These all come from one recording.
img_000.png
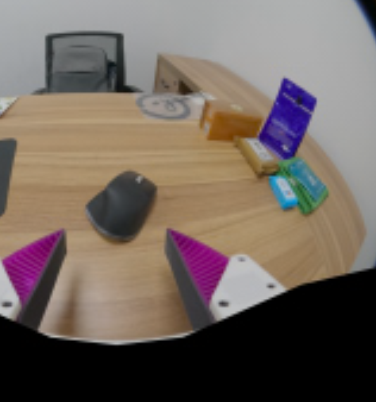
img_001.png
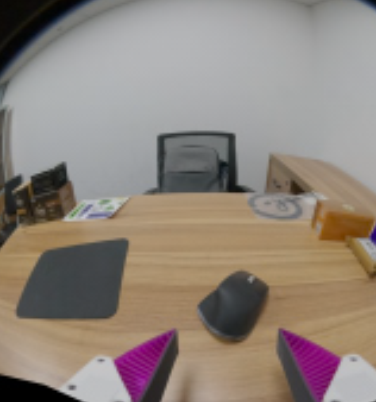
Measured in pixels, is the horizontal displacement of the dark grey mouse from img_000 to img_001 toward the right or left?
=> right
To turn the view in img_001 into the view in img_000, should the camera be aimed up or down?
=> down
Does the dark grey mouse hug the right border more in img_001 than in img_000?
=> yes
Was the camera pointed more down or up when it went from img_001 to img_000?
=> down
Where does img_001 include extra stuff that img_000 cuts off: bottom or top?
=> top
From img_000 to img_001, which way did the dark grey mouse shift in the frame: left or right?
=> right
